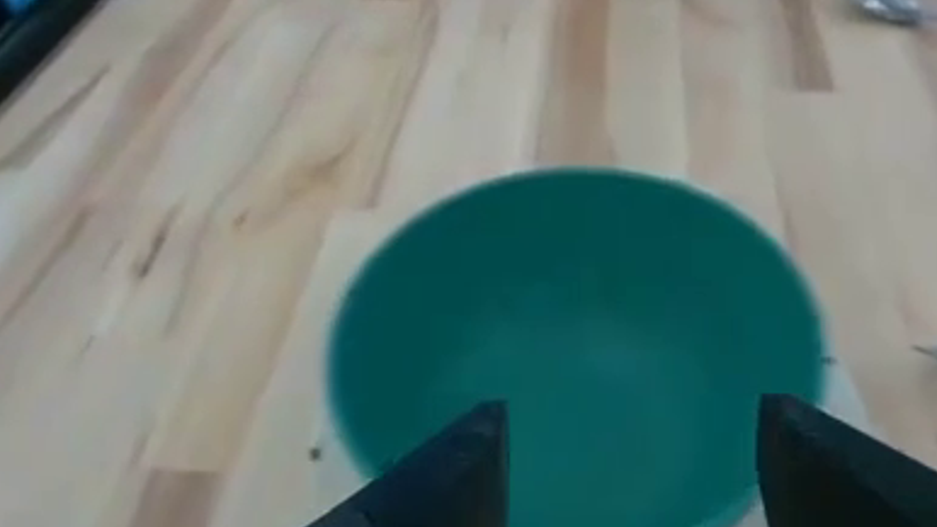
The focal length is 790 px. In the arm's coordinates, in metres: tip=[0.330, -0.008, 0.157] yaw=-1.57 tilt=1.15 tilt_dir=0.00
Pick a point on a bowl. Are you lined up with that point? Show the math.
Bowl: pixel (586, 370)
Going straight down, the gripper lands: below the image
Offset right in the image ≈ -0.001 m
Offset up in the image ≈ 0.132 m
Image right, in the arm's axes = (cos(yaw), sin(yaw)) = (cos(-1.57), sin(-1.57)) = (0.001, -1.000)
Image up, in the arm's axes = (-sin(yaw), cos(yaw)) = (1.000, 0.001)
Move = offset right × image right + offset up × image up = -0.001 × (0.001, -1.000) + 0.132 × (1.000, 0.001) = (0.132, 0.001) m
New position = tip + move = (0.330, -0.008) + (0.132, 0.001) = (0.462, -0.007) m
Distance to move = √(0.132² + 0.001²) = 0.132 m
Lined up (within 0.02 m)? 0.132 ≥ 0.02, so no
